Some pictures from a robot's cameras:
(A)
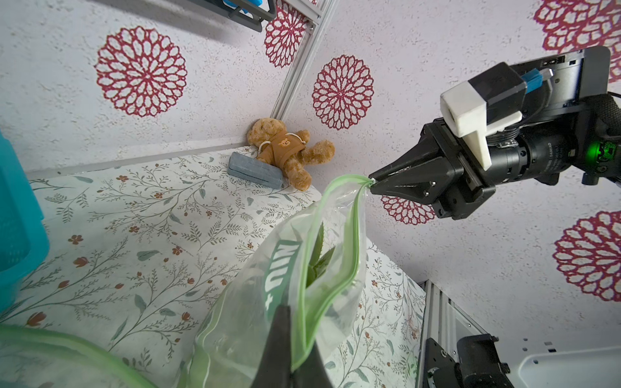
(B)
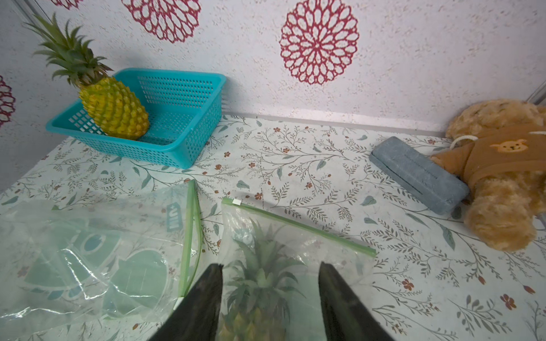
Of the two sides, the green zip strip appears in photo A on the left.
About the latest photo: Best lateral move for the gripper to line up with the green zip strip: right.
